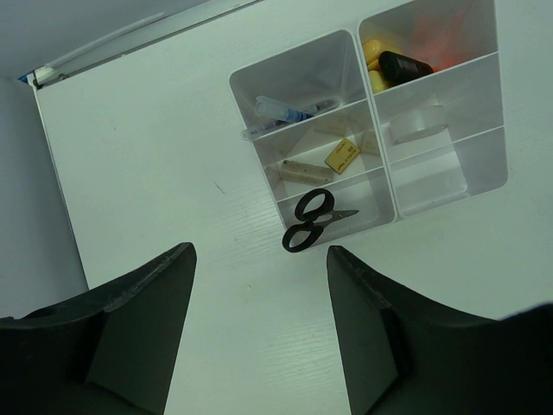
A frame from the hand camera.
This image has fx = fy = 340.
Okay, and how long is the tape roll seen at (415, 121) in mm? 51
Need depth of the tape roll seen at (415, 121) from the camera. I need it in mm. 314
